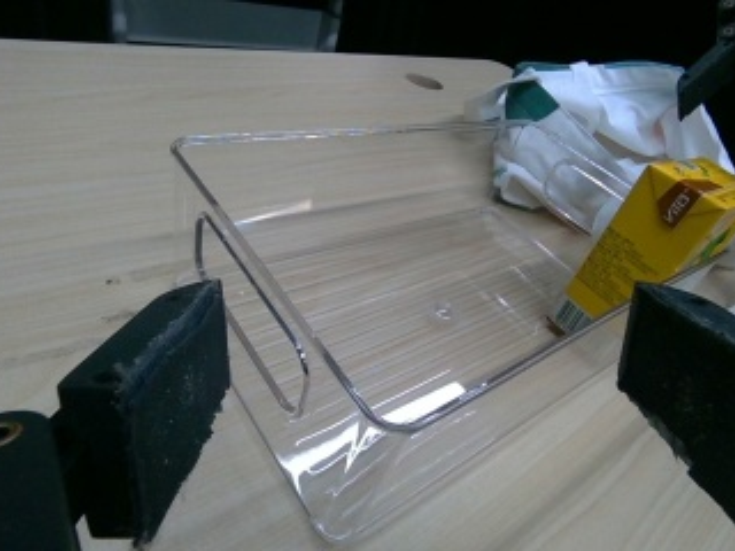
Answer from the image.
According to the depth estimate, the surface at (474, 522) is 0.199 metres from the camera.
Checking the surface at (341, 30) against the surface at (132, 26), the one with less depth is the surface at (132, 26).
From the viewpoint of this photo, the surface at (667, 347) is 0.082 metres away.
